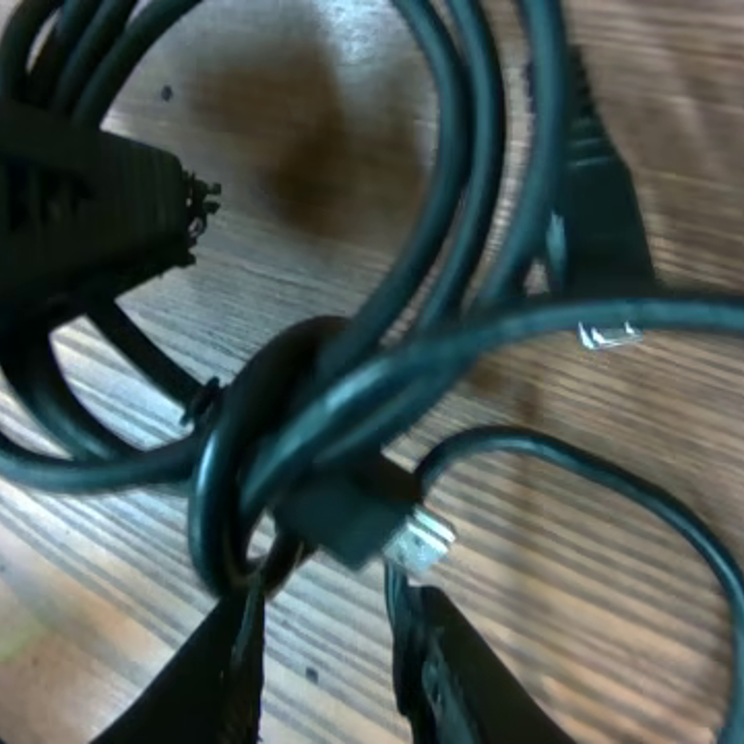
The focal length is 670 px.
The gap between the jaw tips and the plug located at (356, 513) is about 0.020 meters.
